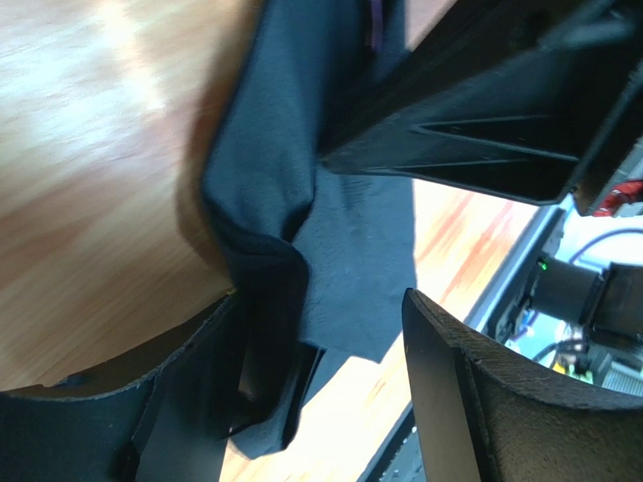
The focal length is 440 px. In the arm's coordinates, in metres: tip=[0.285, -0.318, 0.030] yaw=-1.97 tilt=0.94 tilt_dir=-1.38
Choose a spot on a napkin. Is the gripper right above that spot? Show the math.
Napkin: pixel (273, 261)
Going straight down, the gripper lands at: (301, 290)
Offset right in the image ≈ -0.009 m
Offset up in the image ≈ 0.013 m
Image right, in the arm's axes = (cos(yaw), sin(yaw)) = (cos(-1.97), sin(-1.97)) = (-0.389, -0.921)
Image up, in the arm's axes = (-sin(yaw), cos(yaw)) = (0.921, -0.389)
Move = offset right · image right + offset up · image up = -0.009 · (-0.389, -0.921) + 0.013 · (0.921, -0.389) = (0.015, 0.003) m
Goal = tip + move = (0.285, -0.318) + (0.015, 0.003) = (0.300, -0.315) m
Length of the move = √(0.015² + 0.003²) = 0.015 m
Lined up (within 0.02 m)? 0.015 < 0.02, so yes
